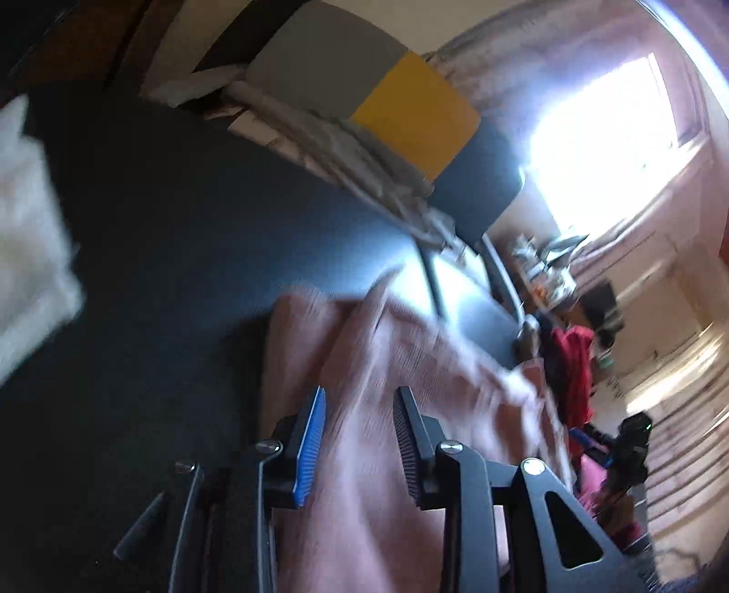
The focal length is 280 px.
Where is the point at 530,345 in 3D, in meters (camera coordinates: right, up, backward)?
(0.383, -0.067, -0.544)

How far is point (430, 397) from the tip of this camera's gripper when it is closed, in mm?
105

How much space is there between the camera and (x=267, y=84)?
22.07 inches

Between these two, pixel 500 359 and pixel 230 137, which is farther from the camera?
pixel 500 359

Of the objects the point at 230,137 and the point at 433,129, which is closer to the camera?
the point at 230,137

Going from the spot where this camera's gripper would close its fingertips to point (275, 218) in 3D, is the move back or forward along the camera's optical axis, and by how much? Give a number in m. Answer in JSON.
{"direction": "forward", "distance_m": 0.127}

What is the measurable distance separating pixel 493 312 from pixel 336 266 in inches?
16.36

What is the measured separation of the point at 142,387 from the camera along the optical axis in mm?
116

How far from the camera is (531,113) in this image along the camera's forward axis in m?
0.68

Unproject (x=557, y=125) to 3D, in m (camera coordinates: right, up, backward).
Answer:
(0.894, 0.852, -0.803)

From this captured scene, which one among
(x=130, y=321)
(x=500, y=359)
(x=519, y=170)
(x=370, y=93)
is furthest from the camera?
(x=519, y=170)

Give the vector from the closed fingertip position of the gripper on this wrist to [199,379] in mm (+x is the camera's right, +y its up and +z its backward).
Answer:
(-93, -3, -13)

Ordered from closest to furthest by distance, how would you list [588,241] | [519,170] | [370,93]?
1. [370,93]
2. [519,170]
3. [588,241]

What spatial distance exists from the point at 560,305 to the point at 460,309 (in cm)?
159.8

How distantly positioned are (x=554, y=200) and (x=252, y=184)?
5.140 ft

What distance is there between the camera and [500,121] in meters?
0.74

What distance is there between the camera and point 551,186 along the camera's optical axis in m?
1.11

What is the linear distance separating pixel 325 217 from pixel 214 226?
14.2cm

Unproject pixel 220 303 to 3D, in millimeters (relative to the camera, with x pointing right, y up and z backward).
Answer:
(-95, 8, -178)

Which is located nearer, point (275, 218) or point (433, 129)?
point (275, 218)

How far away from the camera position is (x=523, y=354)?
1.849 feet

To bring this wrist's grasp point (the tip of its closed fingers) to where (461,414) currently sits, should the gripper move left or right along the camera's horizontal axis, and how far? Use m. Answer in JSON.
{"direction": "right", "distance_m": 0.089}

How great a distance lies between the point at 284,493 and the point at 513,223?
1.54 meters

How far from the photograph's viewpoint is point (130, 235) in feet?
0.48

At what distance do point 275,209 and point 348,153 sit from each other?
0.46 meters

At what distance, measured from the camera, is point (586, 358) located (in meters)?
0.50

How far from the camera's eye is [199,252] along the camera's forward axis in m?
0.18
